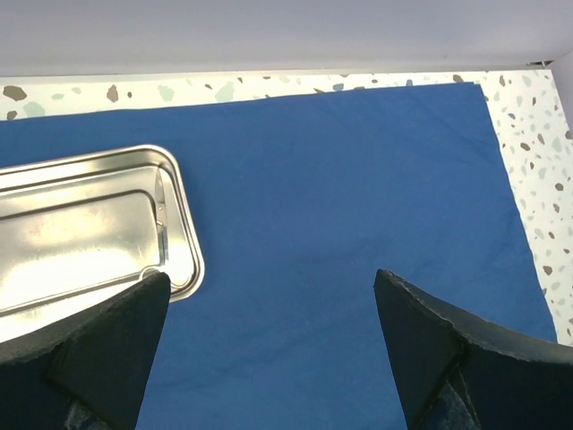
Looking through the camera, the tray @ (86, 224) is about 363 millimetres away.
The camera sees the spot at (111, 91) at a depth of 398 millimetres.
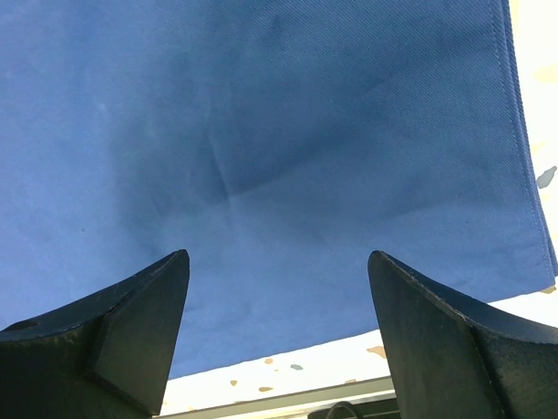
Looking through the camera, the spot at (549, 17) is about 118 millimetres away.
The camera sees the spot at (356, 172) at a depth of 151 millimetres.
